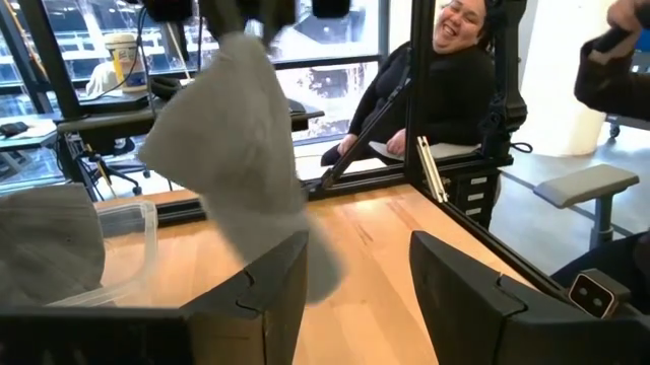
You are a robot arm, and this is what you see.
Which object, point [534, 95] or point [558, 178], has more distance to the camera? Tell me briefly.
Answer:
My answer is point [534, 95].
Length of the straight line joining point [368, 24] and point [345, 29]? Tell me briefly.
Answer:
About 26 cm apart.
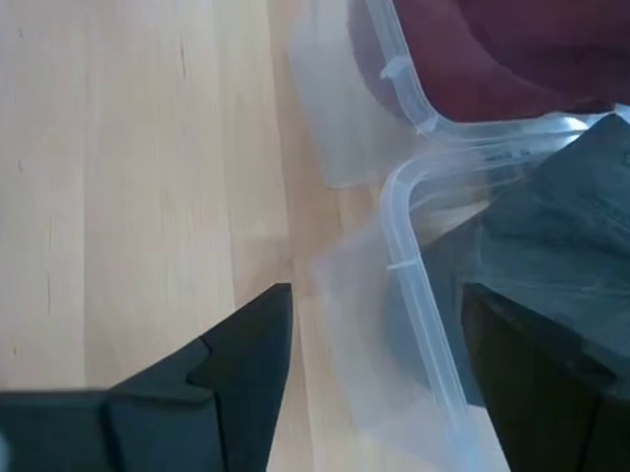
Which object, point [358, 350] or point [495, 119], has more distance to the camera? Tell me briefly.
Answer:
My answer is point [358, 350].
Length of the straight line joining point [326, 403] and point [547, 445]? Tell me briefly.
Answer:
About 27 cm apart.
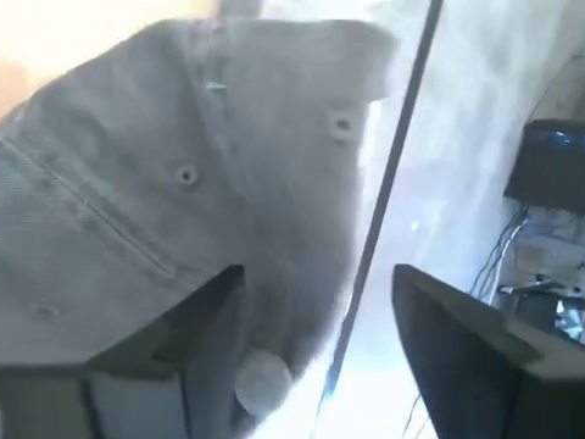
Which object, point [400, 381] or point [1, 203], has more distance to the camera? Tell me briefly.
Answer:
My answer is point [400, 381].
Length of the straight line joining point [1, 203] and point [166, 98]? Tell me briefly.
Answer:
About 6 cm apart.
